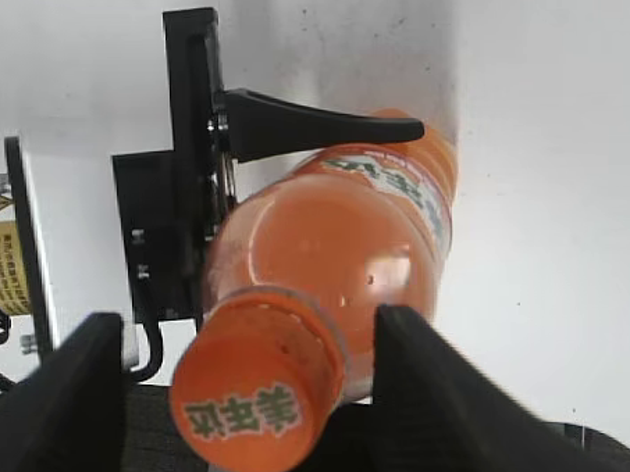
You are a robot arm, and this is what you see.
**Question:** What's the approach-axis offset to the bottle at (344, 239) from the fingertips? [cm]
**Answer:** Around 4.2 cm forward.

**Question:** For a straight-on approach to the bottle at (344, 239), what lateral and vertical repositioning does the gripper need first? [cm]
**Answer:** Move 2.3 cm to the right and 0.3 cm up.

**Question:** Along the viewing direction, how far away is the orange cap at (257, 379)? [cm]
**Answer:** 12.6 cm.

